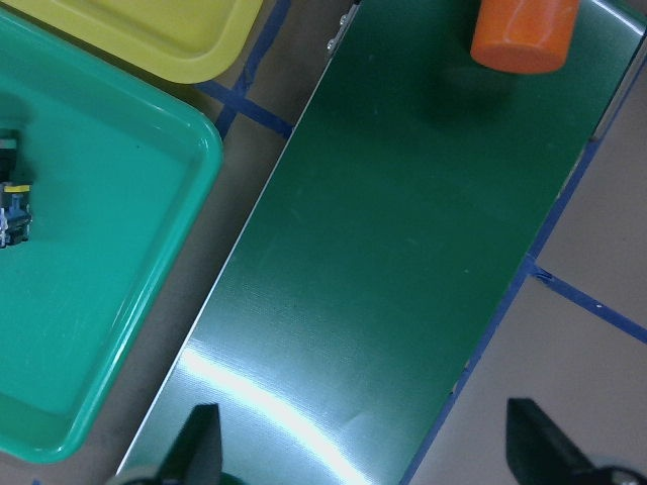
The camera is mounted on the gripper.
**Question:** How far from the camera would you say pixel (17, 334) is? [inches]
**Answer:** 12.4

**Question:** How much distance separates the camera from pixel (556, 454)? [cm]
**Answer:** 11.3

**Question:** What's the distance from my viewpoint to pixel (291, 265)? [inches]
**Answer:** 10.2

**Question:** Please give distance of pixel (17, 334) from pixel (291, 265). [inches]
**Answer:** 8.0

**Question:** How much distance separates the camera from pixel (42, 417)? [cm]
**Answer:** 31.9

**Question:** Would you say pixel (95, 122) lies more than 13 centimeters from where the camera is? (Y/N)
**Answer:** Y

